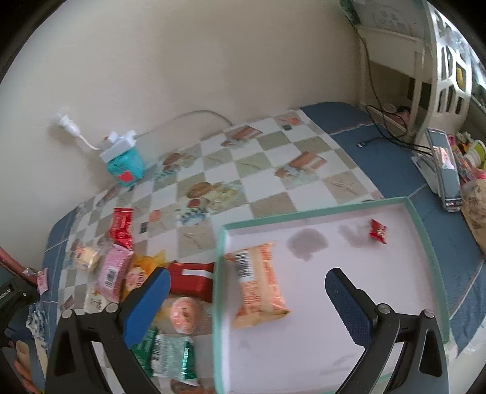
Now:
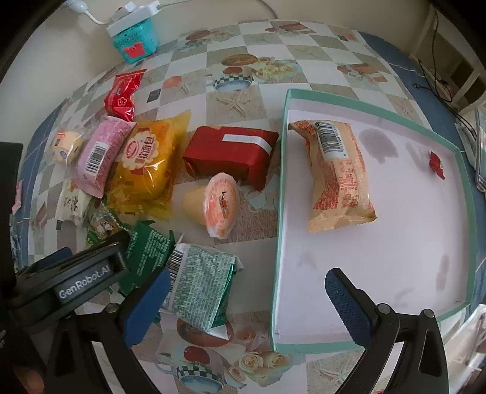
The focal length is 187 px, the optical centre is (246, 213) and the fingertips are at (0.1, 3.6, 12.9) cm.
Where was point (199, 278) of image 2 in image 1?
[171, 351]
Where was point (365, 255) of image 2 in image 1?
[290, 338]
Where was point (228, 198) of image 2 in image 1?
[189, 310]
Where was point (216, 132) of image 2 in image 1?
[178, 268]
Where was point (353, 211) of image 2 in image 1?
[263, 313]
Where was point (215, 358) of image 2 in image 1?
out of view
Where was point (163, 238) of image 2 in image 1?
[150, 330]
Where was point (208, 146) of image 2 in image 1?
[174, 278]
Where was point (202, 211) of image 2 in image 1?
[170, 320]
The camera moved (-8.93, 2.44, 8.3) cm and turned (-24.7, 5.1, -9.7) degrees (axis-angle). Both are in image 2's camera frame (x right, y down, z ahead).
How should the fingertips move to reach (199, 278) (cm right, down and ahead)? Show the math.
Same point in image 1: (171, 351)
Lens distortion: too large to triangulate
Depth ≈ 12.6 cm
Right of the camera ≈ -3.4 cm
Down from the camera ≈ 4.7 cm
From the fingertips = (right, down, depth) - fingertips = (-3.4, 4.7, 12.6) - (0.1, 3.6, 12.9) = (-3.5, 1.1, -0.3) cm
Between the fingers? maybe
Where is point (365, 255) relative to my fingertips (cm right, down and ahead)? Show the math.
Same point in image 1: (290, 338)
Lens distortion: too large to triangulate
Depth ≈ 14.0 cm
Right of the camera ≈ 10.6 cm
Down from the camera ≈ 3.8 cm
From the fingertips = (right, down, depth) - fingertips = (10.6, 3.8, 14.0) - (0.1, 3.6, 12.9) = (10.5, 0.2, 1.1) cm
Between the fingers? no
